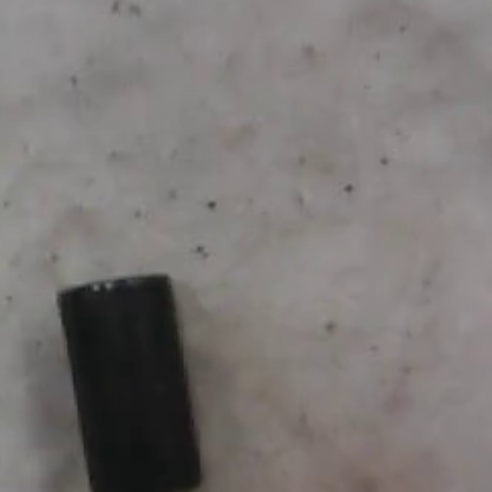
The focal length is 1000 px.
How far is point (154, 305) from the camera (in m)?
0.151
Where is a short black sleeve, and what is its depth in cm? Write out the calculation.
Location: (127, 388)
Opposite edges: (75, 399), (186, 380)
Size in the image = sqrt((186 - 75)^2 + (399 - 380)^2) = 113 px
Actual size ≈ 1.7 cm
Depth = focal length * actual size / size in the image = 1000 * 1.7 / 113 = 15.0 cm
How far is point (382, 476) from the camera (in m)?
0.166
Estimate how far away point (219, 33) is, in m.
0.160
